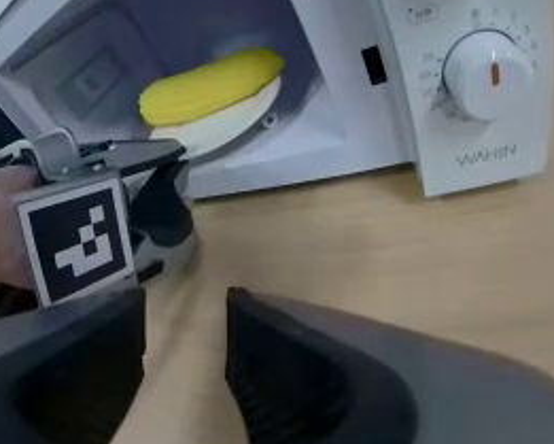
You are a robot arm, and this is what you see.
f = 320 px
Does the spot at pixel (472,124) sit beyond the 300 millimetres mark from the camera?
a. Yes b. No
b.
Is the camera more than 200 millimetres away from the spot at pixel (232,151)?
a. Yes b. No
a.
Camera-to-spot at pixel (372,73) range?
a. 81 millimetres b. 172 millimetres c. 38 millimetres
b.
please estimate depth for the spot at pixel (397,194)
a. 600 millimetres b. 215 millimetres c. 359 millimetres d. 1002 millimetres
b.
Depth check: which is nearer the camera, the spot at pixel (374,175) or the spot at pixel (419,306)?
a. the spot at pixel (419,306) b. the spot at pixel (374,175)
a.
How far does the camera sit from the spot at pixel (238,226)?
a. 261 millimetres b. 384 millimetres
a.
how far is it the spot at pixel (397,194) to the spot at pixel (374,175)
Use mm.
25 millimetres
